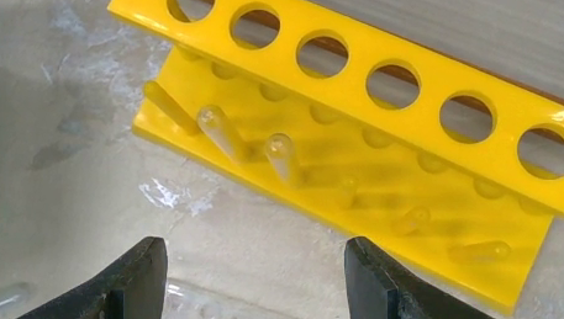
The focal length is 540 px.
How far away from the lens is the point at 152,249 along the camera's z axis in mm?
130

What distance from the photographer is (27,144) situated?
327 mm

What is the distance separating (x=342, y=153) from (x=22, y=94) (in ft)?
0.675

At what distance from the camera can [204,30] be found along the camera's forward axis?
23.2cm

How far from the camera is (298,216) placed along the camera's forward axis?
30.1cm

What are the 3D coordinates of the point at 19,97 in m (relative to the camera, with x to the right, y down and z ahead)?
(-0.167, -0.039, 0.334)

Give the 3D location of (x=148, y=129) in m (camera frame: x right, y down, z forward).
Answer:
(-0.077, -0.017, 0.307)

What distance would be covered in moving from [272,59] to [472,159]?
0.293 feet

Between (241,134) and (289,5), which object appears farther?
(241,134)

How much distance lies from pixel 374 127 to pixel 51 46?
23.0 cm

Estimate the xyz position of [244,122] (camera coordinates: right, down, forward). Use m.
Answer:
(-0.021, -0.020, 0.301)

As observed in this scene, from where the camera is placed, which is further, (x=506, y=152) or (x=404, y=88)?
(x=404, y=88)

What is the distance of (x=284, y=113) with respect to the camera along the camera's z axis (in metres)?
0.299

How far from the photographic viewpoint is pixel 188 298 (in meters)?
0.296

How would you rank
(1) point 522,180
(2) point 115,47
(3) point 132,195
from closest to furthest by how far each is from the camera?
1. (1) point 522,180
2. (3) point 132,195
3. (2) point 115,47

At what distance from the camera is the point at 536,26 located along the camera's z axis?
0.309m

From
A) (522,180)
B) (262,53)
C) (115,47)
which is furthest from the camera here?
(115,47)

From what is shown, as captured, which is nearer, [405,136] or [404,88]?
[405,136]

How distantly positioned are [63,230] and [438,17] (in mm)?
254

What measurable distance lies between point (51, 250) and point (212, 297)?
4.06 inches

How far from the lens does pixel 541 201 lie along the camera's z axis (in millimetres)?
202

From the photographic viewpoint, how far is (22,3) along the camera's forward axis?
348mm

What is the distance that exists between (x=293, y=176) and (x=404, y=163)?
0.207 feet
